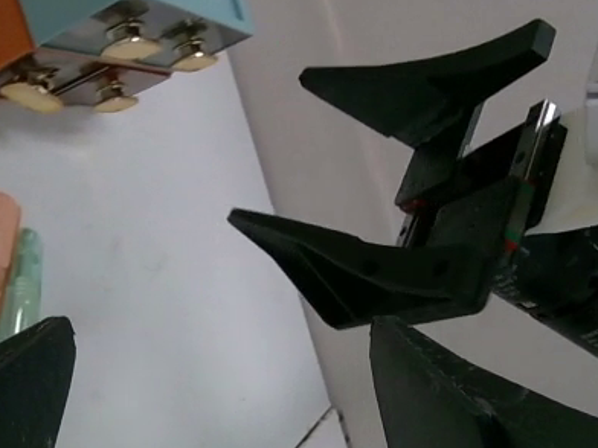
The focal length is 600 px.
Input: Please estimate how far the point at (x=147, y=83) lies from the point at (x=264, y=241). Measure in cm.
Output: Roughly 23.8 cm in a straight line.
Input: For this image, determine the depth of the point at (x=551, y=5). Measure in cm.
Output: Roughly 69.5 cm from the viewpoint.
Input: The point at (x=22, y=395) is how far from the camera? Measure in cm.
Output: 10.8 cm from the camera.
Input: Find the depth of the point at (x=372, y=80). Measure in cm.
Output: Roughly 30.9 cm from the viewpoint.
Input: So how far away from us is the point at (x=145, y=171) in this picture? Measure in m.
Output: Around 0.533 m.
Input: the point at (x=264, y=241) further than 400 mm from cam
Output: nope
